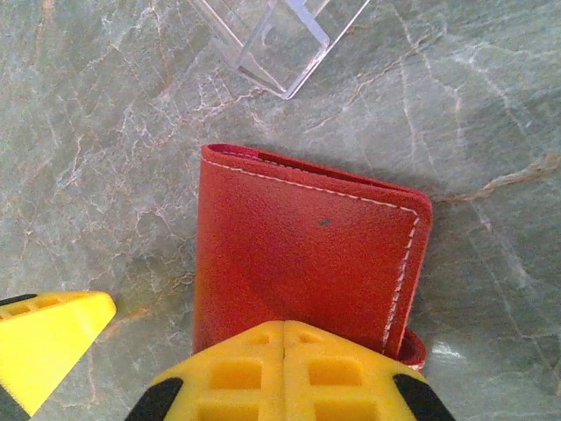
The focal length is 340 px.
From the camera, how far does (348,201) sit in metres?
0.08

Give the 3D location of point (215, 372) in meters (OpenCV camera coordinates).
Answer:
(-0.014, 0.033, 0.069)

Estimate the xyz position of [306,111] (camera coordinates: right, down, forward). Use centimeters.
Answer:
(0.7, -3.0, 10.9)

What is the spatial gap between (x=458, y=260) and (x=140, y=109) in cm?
13.9

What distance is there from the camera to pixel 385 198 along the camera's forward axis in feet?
0.27

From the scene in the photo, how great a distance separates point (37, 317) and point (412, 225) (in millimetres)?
174

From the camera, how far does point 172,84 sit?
0.14 m

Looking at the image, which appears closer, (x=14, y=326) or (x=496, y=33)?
(x=496, y=33)

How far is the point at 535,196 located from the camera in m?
0.08

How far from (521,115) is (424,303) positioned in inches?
2.15

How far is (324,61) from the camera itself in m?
0.10

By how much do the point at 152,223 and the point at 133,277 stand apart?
36mm

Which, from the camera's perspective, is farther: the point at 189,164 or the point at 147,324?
the point at 147,324

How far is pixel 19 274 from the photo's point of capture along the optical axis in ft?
0.85

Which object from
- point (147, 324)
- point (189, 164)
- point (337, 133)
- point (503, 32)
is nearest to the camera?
point (503, 32)

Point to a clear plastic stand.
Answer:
(276,40)

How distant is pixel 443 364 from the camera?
0.323 feet

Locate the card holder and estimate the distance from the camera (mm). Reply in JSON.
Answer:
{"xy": [298, 262], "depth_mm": 91}

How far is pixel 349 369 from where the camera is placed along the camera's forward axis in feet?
0.23
